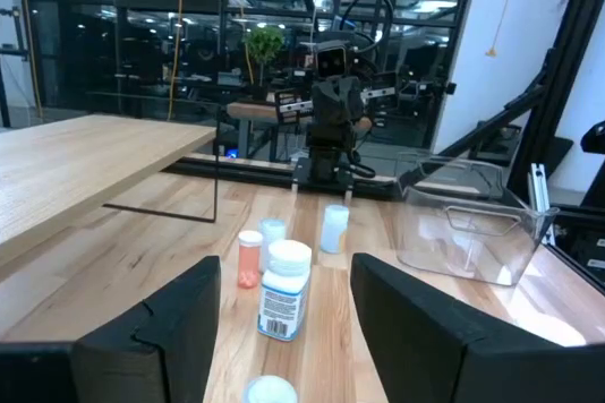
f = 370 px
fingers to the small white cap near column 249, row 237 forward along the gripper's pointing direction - 26.6 centimeters
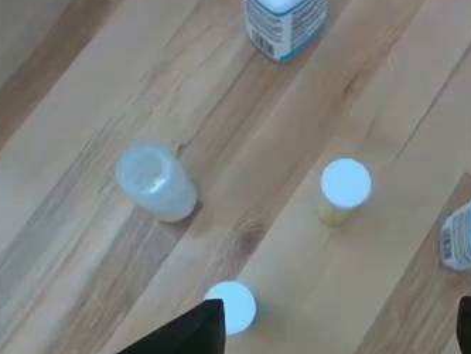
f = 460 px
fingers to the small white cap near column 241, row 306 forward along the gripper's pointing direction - 10.4 centimeters
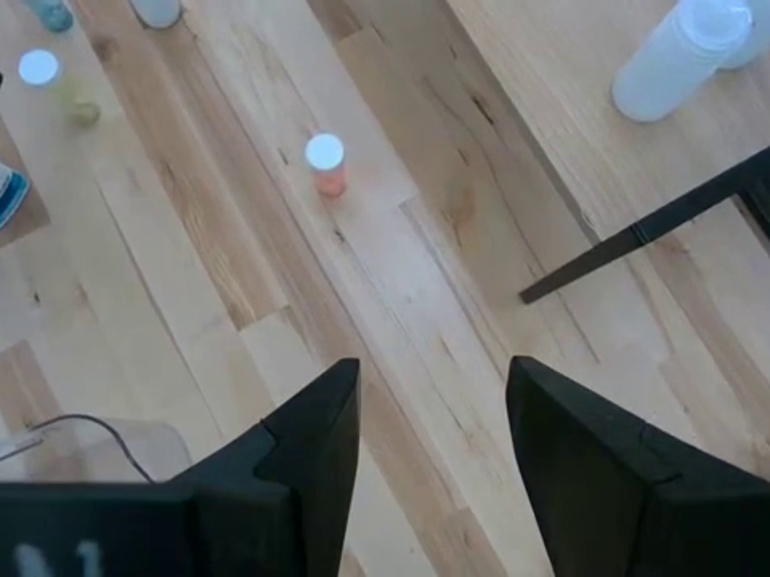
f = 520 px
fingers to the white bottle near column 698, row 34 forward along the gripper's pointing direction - 14.3 centimeters
